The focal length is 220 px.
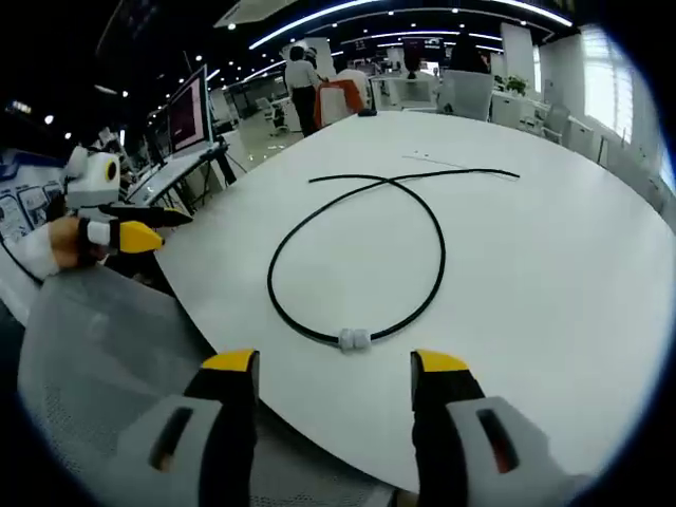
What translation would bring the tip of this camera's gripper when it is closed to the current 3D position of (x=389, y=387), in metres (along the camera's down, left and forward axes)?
(0.066, -0.045, 0.055)

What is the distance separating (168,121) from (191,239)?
538 millimetres

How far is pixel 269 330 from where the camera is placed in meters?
0.253

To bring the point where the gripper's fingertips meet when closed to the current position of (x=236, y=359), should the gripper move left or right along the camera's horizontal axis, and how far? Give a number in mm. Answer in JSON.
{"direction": "left", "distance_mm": 53}

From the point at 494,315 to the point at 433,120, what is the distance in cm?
83.1

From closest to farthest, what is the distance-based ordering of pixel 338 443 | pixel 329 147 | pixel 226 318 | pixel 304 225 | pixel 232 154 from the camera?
pixel 338 443 < pixel 226 318 < pixel 304 225 < pixel 329 147 < pixel 232 154

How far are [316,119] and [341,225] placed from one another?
264.8 cm

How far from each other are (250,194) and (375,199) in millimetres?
325

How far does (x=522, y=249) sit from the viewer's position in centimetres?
24.4

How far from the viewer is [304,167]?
56.9 cm

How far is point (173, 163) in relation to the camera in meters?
0.552

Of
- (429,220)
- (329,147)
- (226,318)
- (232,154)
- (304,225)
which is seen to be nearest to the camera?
(226,318)

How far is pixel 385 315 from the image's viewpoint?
0.779ft

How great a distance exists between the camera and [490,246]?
0.264 m

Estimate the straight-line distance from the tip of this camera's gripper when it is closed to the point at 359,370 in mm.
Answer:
94

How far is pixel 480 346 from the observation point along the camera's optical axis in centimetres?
18.2

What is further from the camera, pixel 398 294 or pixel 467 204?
pixel 467 204

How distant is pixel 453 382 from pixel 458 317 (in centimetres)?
16.5

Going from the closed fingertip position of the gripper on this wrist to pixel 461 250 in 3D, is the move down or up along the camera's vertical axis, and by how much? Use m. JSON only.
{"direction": "up", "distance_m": 0.066}

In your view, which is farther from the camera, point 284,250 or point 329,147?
point 329,147

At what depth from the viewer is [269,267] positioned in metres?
0.322

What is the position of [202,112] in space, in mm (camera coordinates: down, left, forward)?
(-379, 363, 425)

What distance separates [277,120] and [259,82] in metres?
1.831

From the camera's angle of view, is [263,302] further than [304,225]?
No

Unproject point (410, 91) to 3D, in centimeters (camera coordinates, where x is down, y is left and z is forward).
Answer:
(-184.3, -82.7, 193.2)

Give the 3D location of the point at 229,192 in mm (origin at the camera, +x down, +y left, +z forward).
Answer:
(-178, 315, 580)

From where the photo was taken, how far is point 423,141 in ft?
1.873
